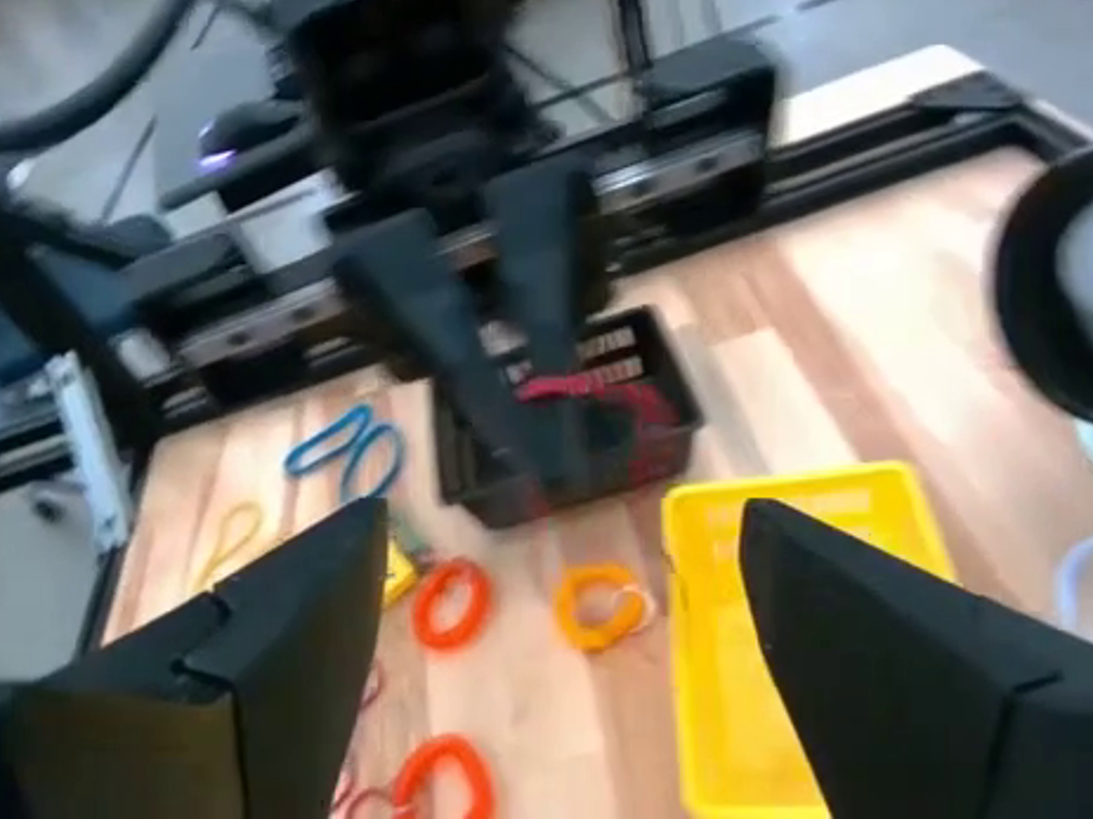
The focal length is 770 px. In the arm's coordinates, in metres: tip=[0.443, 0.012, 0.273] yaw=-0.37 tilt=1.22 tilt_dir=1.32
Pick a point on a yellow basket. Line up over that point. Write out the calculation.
Yellow basket: pixel (744, 770)
Where the gripper would land: below the picture
Gap right in the picture ≈ 0.013 m
Gap up in the picture ≈ 0.072 m
Picture right, in the arm's axes = (cos(yaw), sin(yaw)) = (cos(-0.37), sin(-0.37)) = (0.932, -0.362)
Picture up, in the arm's axes = (-sin(yaw), cos(yaw)) = (0.362, 0.932)
Move = gap right × picture right + gap up × picture up = 0.013 × (0.932, -0.362) + 0.072 × (0.362, 0.932) = (0.038, 0.062) m
Target = tip + move = (0.443, 0.012) + (0.038, 0.062) = (0.481, 0.074) m
Length of the move = √(0.038² + 0.062²) = 0.073 m
Lined up already (within 0.02 m)? 0.073 ≥ 0.02, so no
